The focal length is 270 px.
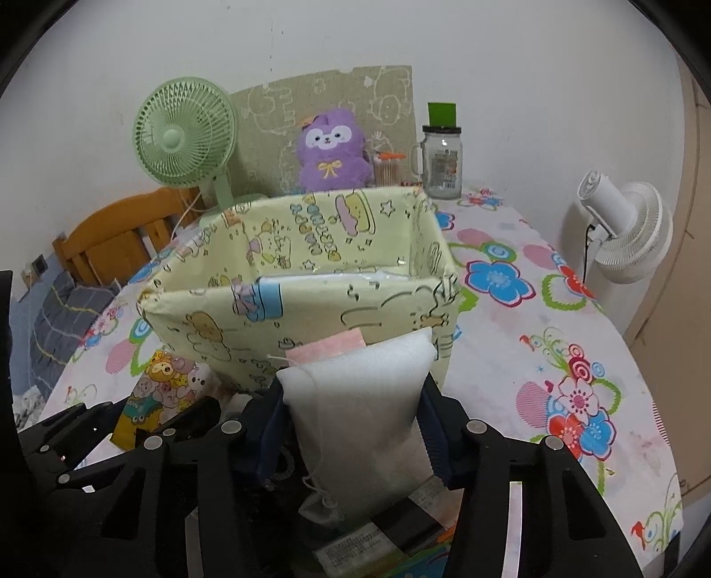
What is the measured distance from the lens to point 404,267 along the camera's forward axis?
10.55 inches

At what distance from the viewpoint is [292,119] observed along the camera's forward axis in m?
0.50

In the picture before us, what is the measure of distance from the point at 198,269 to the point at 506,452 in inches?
9.10

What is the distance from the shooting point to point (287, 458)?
0.11 meters

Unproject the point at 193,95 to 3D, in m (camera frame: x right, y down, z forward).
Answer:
(-0.257, -0.335, 0.284)

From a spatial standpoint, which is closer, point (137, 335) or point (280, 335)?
point (280, 335)

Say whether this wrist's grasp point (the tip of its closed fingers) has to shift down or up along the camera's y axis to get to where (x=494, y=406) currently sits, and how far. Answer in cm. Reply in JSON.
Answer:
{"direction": "down", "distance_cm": 3.4}

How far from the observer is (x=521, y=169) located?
52.1 cm

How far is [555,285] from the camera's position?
24.8 centimetres

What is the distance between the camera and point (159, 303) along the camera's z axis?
13.3 centimetres

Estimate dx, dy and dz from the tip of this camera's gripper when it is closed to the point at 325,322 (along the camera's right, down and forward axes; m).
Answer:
(-0.015, -0.028, 0.002)

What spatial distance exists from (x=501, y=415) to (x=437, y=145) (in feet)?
1.42

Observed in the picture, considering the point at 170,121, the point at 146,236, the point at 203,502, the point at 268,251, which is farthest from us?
the point at 146,236

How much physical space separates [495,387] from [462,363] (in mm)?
32

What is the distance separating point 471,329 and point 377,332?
4.90 inches

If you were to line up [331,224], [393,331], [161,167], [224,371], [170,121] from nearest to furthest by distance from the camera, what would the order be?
1. [393,331]
2. [224,371]
3. [331,224]
4. [170,121]
5. [161,167]

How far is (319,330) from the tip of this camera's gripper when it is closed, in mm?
30

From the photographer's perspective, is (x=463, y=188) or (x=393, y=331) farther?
(x=463, y=188)

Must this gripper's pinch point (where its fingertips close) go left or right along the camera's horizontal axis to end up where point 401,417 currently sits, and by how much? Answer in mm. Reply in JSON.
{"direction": "right", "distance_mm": 18}

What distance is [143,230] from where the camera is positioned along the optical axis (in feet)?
2.15

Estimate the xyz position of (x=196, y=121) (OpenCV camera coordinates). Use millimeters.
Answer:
(-252, -294, 313)

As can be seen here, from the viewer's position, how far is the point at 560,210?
567 millimetres

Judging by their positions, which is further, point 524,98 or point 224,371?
point 524,98

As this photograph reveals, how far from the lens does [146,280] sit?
37.3 cm

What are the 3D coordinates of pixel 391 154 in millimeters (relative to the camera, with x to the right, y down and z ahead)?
(73, -289, 469)

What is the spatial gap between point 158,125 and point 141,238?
0.54m

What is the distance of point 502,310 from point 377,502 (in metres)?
0.20
